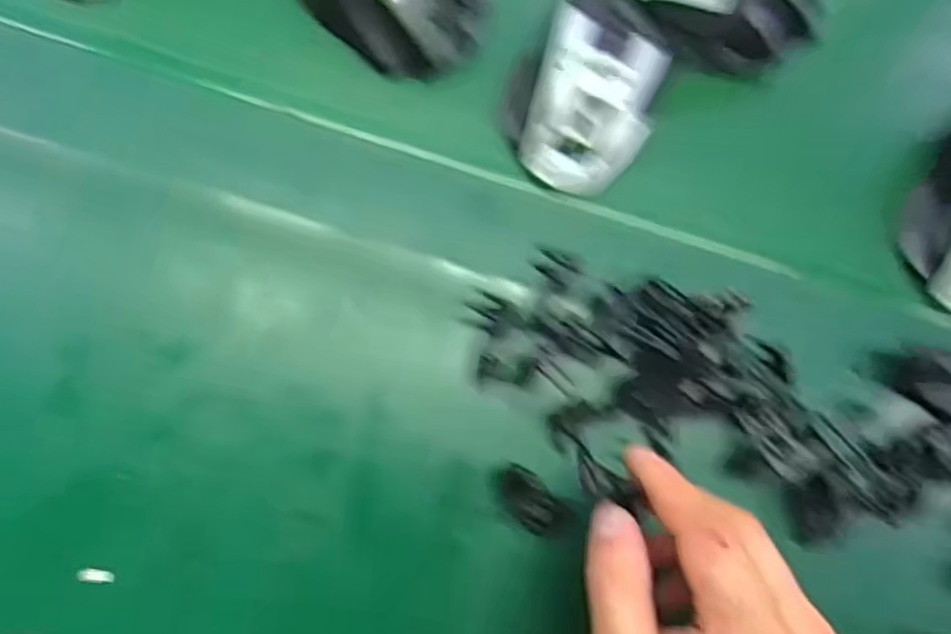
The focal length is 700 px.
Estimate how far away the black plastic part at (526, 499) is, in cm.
34.3
